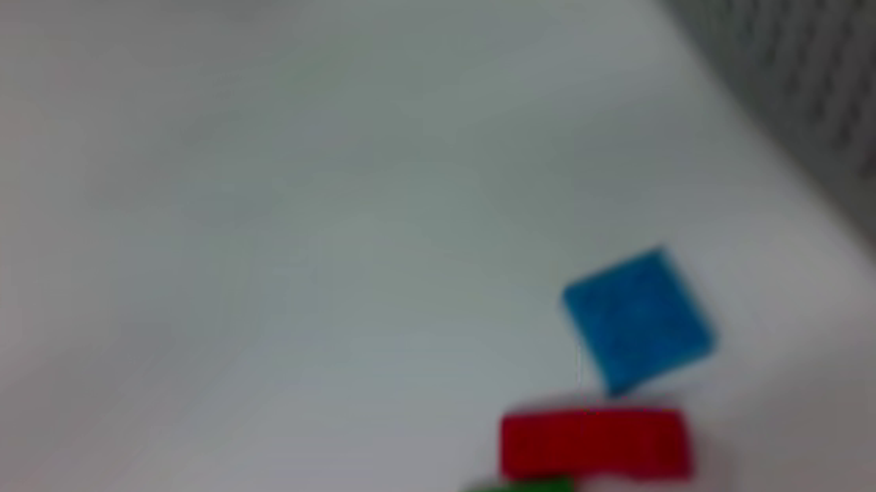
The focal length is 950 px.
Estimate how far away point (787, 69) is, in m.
0.250
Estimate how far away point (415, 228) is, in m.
0.306
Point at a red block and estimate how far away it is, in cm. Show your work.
Pixel: (644, 445)
Edge pixels: (500, 444), (689, 444)
Apparent size = 689 - 500 = 189 px
Real size ≈ 4.9 cm
Distance from the camera = focal length × real size / apparent size = 950 × 4.9 / 189 = 24.6 cm
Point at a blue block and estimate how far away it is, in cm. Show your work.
Pixel: (640, 321)
Edge pixels: (615, 266), (663, 372)
Apparent size = √((663 - 615)² + (372 - 266)²) = 116 px
Real size ≈ 3.2 cm
Distance from the camera = focal length × real size / apparent size = 950 × 3.2 / 116 = 26.2 cm
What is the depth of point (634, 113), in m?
0.309
